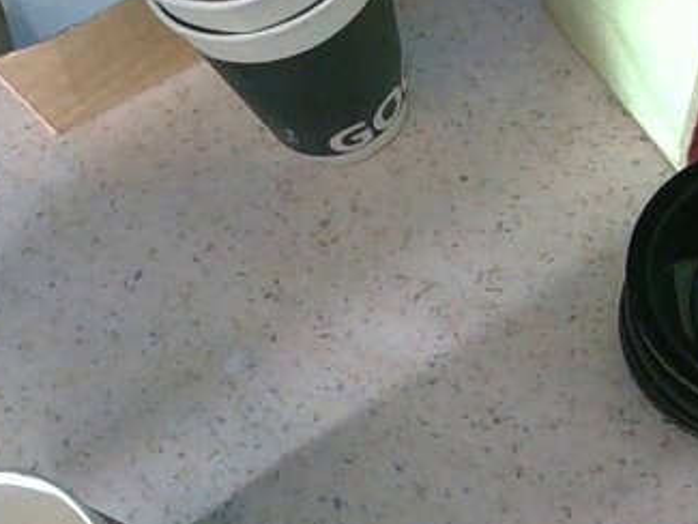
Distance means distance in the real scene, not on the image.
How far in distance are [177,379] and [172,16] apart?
0.479 feet

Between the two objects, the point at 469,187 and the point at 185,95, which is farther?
the point at 185,95

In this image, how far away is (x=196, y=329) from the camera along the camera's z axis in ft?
1.18

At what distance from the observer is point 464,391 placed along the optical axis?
0.32 metres

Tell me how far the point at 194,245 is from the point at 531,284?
0.15 m

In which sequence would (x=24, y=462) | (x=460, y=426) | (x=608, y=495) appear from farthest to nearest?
(x=24, y=462) → (x=460, y=426) → (x=608, y=495)

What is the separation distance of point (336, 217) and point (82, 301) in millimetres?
118

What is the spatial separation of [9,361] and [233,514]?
12.6cm

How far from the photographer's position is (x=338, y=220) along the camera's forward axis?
36.4cm

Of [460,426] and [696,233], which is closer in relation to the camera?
[696,233]

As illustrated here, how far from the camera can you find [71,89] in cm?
39.5

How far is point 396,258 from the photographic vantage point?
1.149ft

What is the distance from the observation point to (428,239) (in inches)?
13.80

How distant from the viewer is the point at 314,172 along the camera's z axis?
0.38 meters

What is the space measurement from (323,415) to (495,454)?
0.225ft

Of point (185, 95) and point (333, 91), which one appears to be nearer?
point (333, 91)

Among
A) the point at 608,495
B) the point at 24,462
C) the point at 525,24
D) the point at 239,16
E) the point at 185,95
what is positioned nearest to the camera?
the point at 239,16

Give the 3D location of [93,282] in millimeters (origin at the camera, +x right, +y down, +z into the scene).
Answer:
(-113, 9, 380)

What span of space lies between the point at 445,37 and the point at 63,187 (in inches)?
7.60

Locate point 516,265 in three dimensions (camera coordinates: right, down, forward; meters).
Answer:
(0.068, 0.001, 0.337)

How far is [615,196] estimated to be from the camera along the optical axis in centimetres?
33.9

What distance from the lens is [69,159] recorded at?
1.350 feet

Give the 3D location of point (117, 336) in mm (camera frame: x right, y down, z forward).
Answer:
(-99, 32, 366)
